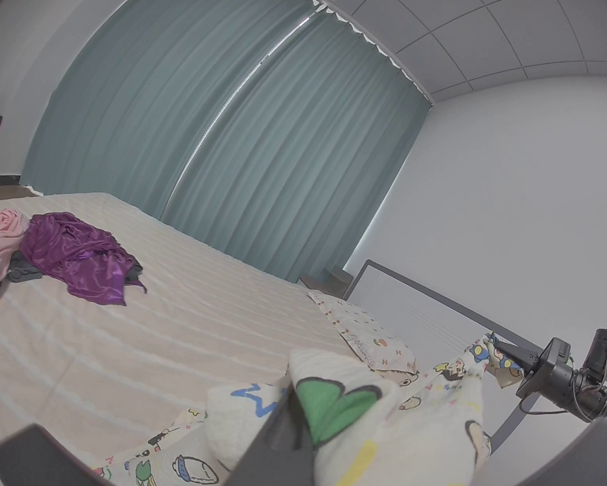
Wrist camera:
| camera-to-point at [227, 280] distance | 0.91 meters. |
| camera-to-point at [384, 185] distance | 1.93 meters. |
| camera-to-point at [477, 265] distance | 0.89 meters. |
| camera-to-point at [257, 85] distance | 1.41 meters. |
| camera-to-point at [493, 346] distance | 0.18 meters. |
